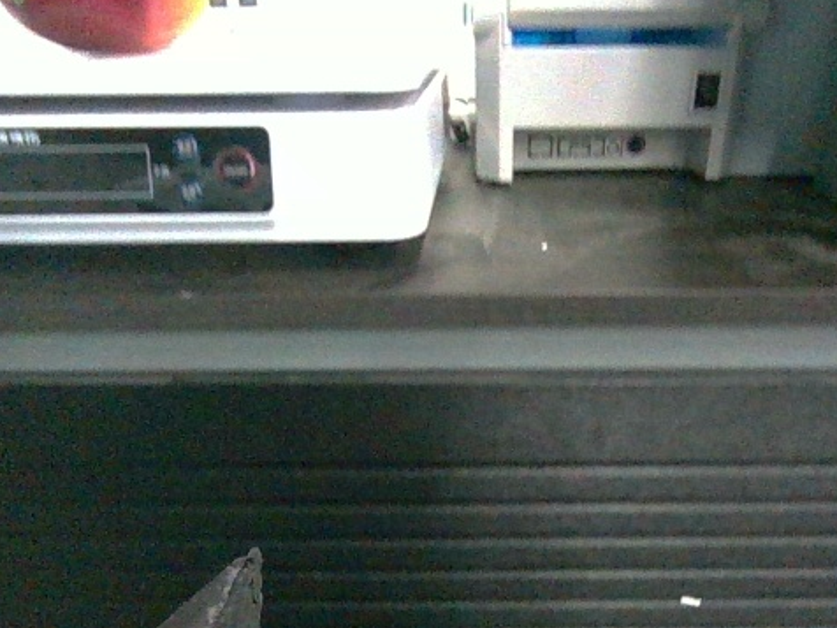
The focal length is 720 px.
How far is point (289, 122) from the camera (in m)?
0.292
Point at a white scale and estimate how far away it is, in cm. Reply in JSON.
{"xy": [343, 122], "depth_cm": 29.4}
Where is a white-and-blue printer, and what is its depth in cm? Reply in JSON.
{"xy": [605, 94], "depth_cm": 44.7}
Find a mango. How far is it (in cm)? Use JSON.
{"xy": [101, 11], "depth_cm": 31.8}
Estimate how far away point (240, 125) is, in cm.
29.0
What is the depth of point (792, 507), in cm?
35.3
